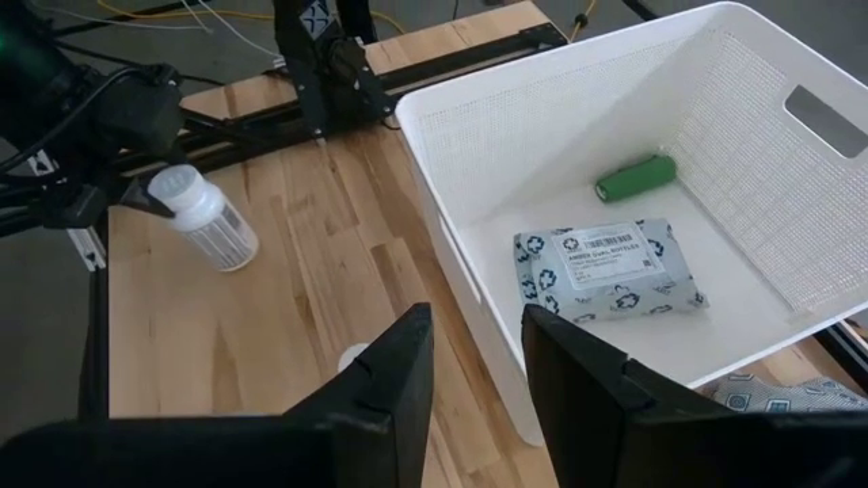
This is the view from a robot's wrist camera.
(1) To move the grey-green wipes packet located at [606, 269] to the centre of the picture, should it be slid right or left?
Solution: Left.
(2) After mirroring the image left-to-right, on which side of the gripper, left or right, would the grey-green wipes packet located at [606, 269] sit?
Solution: Left.
